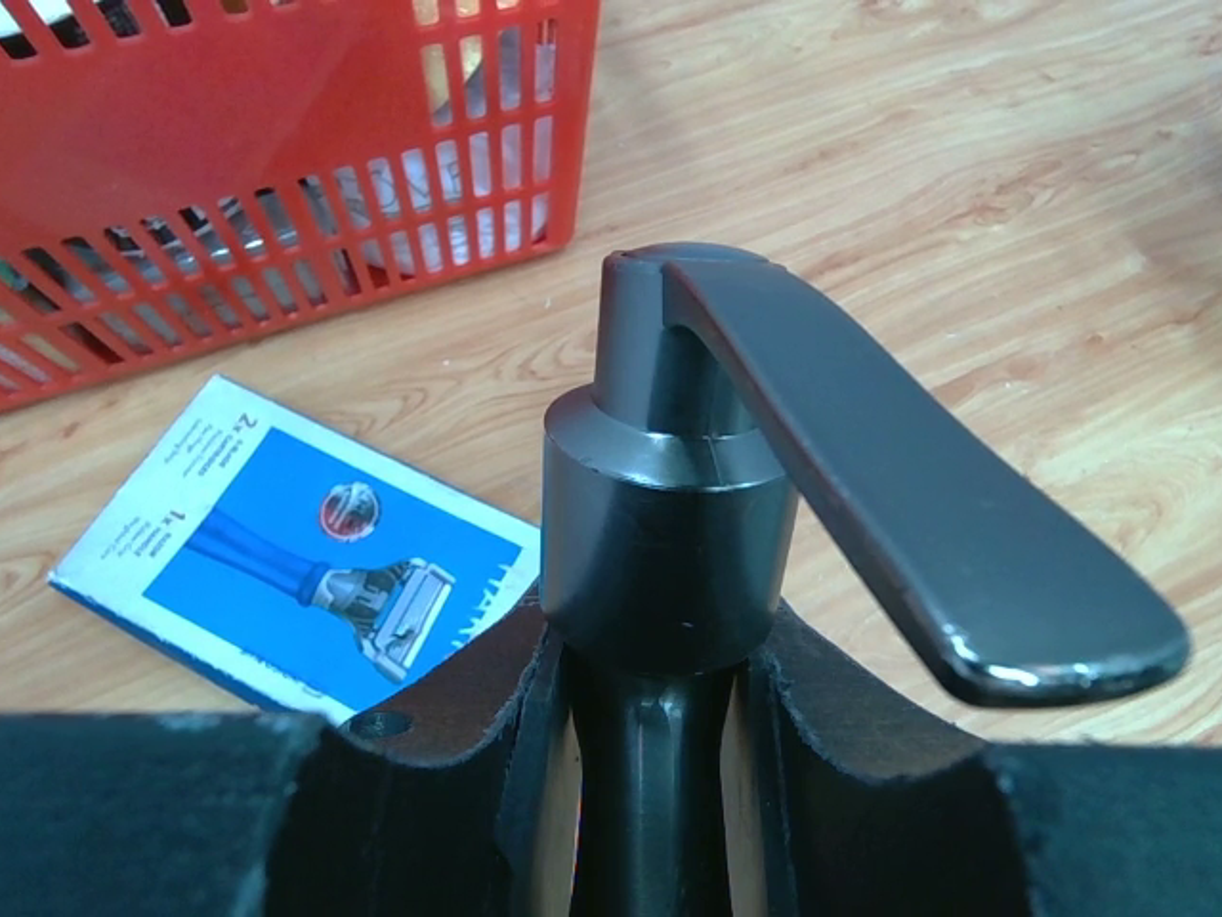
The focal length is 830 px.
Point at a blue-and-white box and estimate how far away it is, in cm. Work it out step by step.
Position in the image: (279, 553)
Endpoints: (238, 691), (356, 443)
Size in the image = √((356 − 238)² + (691 − 443)²) = 275 px
Physical size ≈ 11.4 cm
Distance from the camera = focal length × physical size / size in the image = 830 × 11.4 / 275 = 34.4 cm
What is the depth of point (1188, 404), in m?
0.44
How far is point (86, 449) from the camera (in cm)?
40.2
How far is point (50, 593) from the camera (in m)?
0.37
